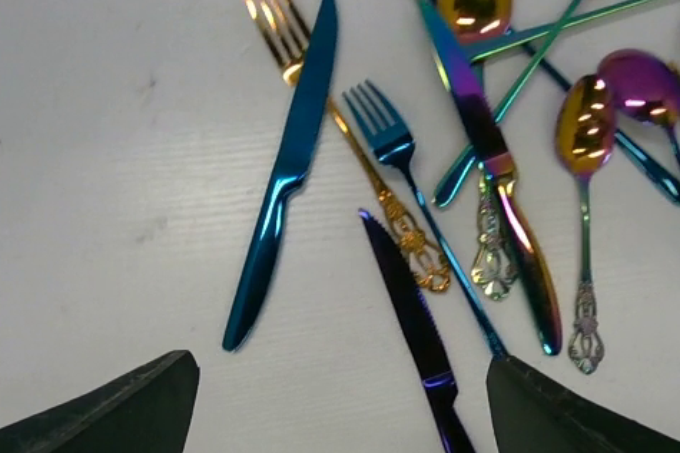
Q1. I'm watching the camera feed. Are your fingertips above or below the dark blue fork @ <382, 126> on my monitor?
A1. below

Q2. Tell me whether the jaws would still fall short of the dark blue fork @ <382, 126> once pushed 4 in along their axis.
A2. yes

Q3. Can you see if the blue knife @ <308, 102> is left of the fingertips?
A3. yes

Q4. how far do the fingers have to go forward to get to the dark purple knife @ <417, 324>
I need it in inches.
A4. 4.3 in

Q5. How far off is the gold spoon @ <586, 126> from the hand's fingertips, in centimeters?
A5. 23.0 cm

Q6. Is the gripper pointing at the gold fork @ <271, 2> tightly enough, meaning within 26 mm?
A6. no

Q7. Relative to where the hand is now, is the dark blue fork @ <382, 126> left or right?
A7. right

